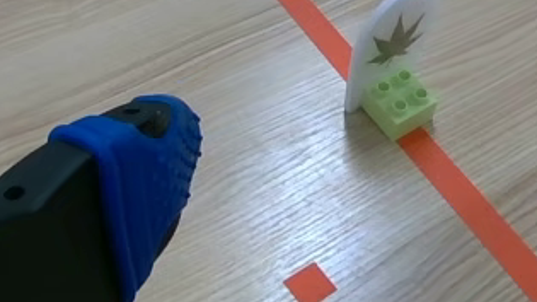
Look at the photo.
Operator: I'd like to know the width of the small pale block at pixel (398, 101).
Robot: 37 mm.
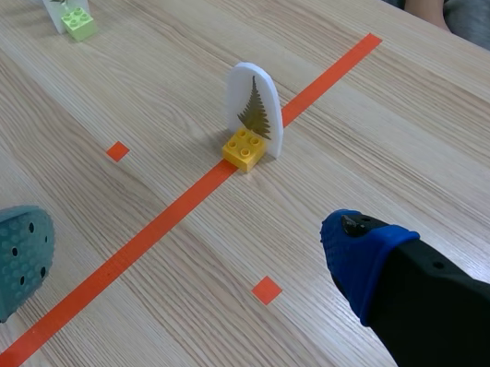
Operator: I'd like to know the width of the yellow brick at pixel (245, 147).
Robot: 35 mm.
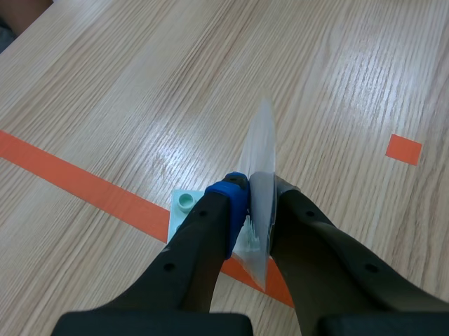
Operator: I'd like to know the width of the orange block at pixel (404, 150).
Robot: 20 mm.
